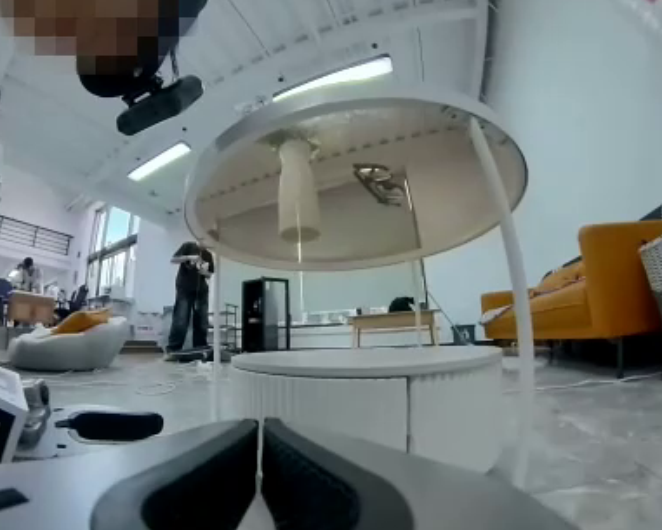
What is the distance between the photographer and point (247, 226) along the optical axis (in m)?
0.449

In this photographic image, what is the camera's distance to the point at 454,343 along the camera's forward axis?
284.7 cm

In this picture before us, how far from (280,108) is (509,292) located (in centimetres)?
251.8

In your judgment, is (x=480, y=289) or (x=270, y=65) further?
(x=480, y=289)

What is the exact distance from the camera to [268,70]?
7.347ft

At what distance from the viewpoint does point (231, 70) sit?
2.214 meters

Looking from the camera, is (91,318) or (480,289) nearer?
(91,318)

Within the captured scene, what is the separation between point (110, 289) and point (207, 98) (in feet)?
11.904

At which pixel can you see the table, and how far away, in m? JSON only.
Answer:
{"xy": [364, 372], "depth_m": 0.237}

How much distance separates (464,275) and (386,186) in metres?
3.156

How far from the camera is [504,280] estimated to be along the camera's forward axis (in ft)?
9.753

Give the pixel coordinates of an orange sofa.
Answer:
(612, 278)

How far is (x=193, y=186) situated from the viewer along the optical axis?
0.295 metres

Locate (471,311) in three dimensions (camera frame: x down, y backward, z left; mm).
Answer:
(518, -3046, -1689)

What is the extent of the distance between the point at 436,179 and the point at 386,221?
0.159 metres

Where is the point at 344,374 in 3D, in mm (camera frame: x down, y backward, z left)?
(103, -239, -16)

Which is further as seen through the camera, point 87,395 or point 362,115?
point 87,395

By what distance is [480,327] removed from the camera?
9.511ft

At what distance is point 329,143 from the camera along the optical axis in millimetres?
288
